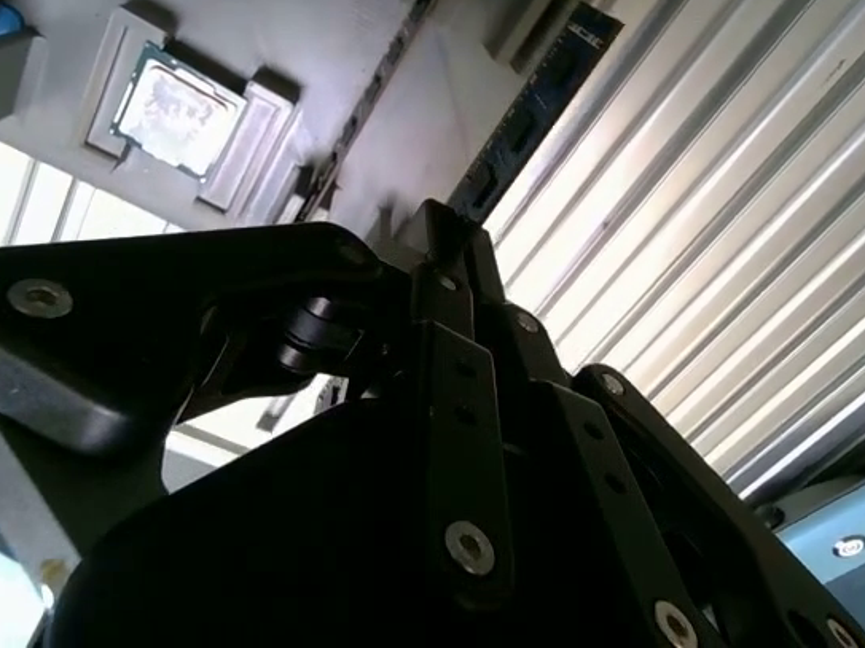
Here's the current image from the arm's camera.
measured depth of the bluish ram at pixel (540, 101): 13.7 centimeters
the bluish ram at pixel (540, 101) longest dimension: 5.4 centimeters
